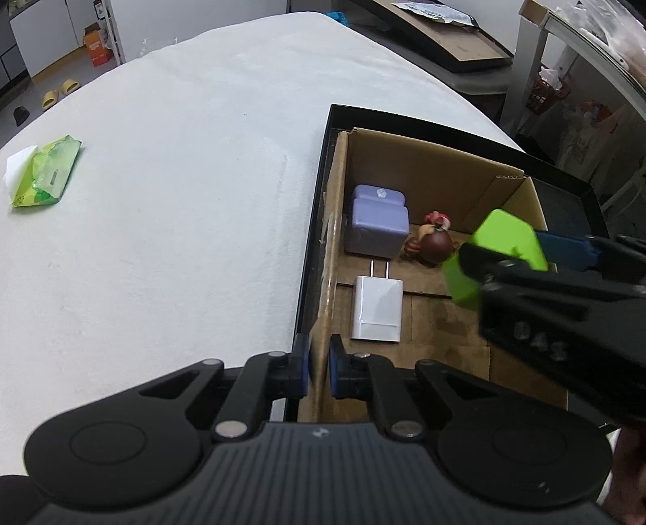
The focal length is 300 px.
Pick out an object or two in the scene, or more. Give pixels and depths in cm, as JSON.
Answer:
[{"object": "purple cube", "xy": [377, 225], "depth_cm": 20.2}, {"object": "white charger", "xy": [377, 309], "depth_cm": 20.1}, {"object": "brown figurine", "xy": [433, 244], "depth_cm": 21.7}]

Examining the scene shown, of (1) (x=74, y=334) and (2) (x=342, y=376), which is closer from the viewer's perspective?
(2) (x=342, y=376)

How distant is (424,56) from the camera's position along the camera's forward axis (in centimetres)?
47.7

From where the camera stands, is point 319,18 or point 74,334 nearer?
point 74,334

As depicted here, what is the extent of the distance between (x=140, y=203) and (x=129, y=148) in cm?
10.1

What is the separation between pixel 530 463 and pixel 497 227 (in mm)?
131

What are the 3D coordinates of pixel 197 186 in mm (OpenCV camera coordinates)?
(-117, -79, 262)

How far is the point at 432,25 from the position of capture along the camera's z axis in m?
0.526

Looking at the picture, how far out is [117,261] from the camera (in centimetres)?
22.2

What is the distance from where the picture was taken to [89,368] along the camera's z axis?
0.180 m

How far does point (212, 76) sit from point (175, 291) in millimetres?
329

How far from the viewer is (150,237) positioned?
235mm

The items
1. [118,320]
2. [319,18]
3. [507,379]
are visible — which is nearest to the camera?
[507,379]

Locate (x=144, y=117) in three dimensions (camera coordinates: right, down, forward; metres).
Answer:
(-0.229, -0.199, 0.308)

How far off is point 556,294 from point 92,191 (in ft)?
1.257

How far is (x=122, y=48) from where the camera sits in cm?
83.3

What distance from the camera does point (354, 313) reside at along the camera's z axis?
0.657 ft

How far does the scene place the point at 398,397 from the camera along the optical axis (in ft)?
0.238
